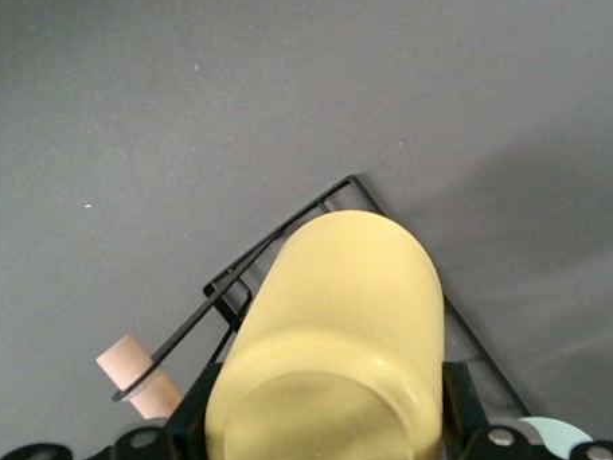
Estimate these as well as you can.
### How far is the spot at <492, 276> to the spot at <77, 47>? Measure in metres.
0.306 metres

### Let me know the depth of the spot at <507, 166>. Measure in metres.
It's 0.304 metres away.

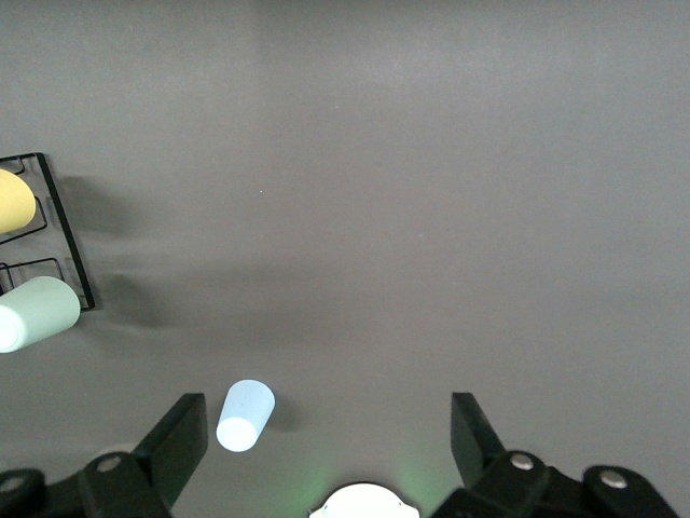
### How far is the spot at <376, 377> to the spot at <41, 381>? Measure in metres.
0.530 metres

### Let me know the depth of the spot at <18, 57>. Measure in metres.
It's 0.518 metres away.

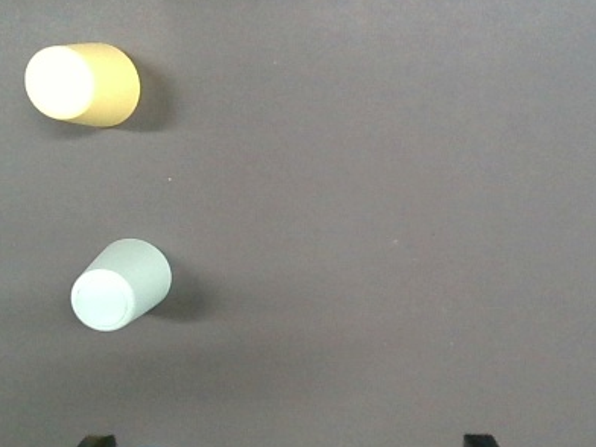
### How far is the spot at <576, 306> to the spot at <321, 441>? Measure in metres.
0.300 metres

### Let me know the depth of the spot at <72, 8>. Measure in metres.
It's 0.544 metres away.

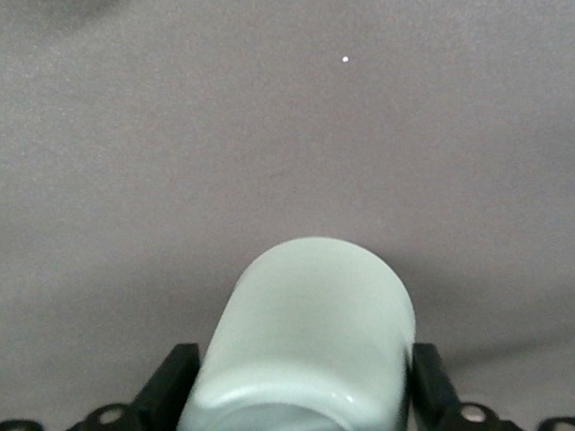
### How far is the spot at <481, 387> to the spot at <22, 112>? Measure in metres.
0.213 metres

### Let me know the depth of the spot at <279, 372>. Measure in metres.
It's 0.115 metres away.

